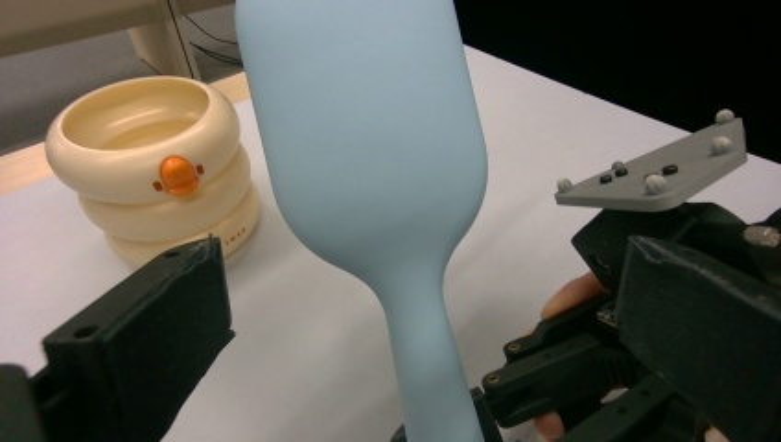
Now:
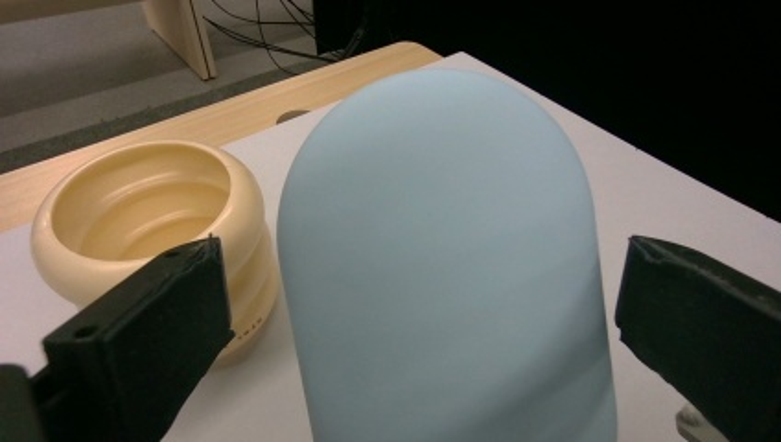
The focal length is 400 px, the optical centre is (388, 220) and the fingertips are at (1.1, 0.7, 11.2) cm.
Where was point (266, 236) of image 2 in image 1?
[243, 152]
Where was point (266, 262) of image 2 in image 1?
[245, 175]
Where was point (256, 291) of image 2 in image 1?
[238, 200]
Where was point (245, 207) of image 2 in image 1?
[222, 118]
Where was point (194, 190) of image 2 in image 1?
[181, 128]
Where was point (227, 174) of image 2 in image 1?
[207, 97]
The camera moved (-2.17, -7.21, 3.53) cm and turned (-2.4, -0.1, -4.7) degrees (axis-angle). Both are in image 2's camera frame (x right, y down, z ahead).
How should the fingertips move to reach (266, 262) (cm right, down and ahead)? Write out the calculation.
Match in image 1: (245, 175)
Lens distortion: small
With the camera's turn undone = (245, 175) rotated by (2.4, 0.1, 4.7) degrees = (250, 146)
Disparity in y = 146 − 262 = -116 px
Pixels from centre = 146 − 220 = -74 px
Depth = (focal length × move down − pixels from centre × move ahead) / disparity = (400 × (-7.21) − (-74) × 3.53) / (-116) = (-2884 − (-261.22)) / (-116) = -2622.78 / (-116) = 22.6 cm
Right of the camera = (x − centre x) × depth / focal length = (266 − 388) × 22.6 / 400 = -6.9 cm
Down from the camera = (y − centre y) × depth / focal length = (262 − 220) × 22.6 / 400 = 2.4 cm
Offset = (right, down, depth) − fingertips = (-6.9, 2.4, 22.6) − (1.1, 0.7, 11.2) = (-8.0, 1.7, 11.4) cm
Between the fingers? no
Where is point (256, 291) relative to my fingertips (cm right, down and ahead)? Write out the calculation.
Match in image 1: (238, 200)
Lens distortion: small
With the camera's turn undone = (238, 200) rotated by (2.4, 0.1, 4.7) degrees = (241, 171)
Disparity in y = 171 − 291 = -120 px
Pixels from centre = 171 − 220 = -49 px
Depth = (focal length × move down − pixels from centre × move ahead) / disparity = (400 × (-7.21) − (-49) × 3.53) / (-120) = (-2884 − (-172.97)) / (-120) = -2711.03 / (-120) = 22.6 cm
Right of the camera = (x − centre x) × depth / focal length = (256 − 388) × 22.6 / 400 = -7.5 cm
Down from the camera = (y − centre y) × depth / focal length = (291 − 220) × 22.6 / 400 = 4.0 cm
Offset = (right, down, depth) − fingertips = (-7.5, 4.0, 22.6) − (1.1, 0.7, 11.2) = (-8.6, 3.3, 11.4) cm
Between the fingers? no
